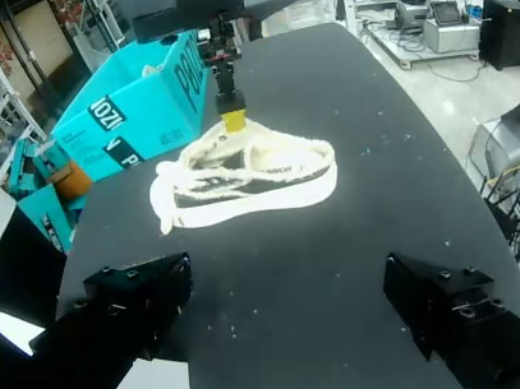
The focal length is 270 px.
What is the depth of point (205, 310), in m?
0.268
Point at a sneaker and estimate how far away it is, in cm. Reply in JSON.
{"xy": [225, 175], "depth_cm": 28.8}
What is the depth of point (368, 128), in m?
0.403
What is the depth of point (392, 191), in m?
0.320
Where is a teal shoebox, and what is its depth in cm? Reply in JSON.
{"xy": [127, 117], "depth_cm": 40.5}
